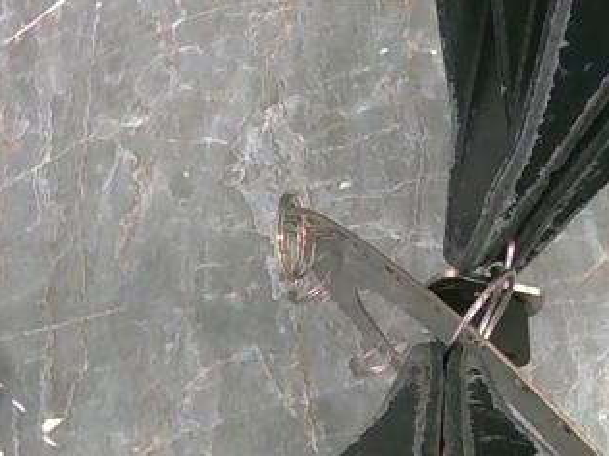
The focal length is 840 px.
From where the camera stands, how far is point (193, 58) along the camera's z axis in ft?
1.40

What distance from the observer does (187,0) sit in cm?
44.1

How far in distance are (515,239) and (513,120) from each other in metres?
0.02

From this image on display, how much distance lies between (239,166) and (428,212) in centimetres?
9.1

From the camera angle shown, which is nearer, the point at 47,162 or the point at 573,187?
the point at 573,187

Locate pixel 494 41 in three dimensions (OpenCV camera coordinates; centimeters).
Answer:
(3.4, -3.4, 14.8)

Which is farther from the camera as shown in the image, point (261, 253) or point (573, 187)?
point (261, 253)

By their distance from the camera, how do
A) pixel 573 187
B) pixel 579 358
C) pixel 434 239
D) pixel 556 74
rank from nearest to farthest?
pixel 556 74
pixel 573 187
pixel 579 358
pixel 434 239

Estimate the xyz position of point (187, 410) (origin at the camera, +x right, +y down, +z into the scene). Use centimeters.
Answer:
(-4.6, 7.5, 35.1)

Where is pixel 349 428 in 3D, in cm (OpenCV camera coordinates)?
(1.9, 8.0, 33.3)

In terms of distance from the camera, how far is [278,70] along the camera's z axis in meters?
0.41

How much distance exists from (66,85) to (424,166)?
0.600 feet

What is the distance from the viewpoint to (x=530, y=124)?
0.13 m

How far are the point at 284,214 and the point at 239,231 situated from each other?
0.080 ft

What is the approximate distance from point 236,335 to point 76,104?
0.484 feet

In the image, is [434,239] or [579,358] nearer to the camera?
[579,358]

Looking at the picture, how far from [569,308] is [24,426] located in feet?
0.75

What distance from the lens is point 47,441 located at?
0.36 meters

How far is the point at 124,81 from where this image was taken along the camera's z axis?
0.43m

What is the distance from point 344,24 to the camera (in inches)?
16.34

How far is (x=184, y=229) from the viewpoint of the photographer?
38.6 centimetres

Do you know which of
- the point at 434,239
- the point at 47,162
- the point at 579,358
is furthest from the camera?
the point at 47,162

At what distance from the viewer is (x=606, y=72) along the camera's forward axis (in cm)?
11.4
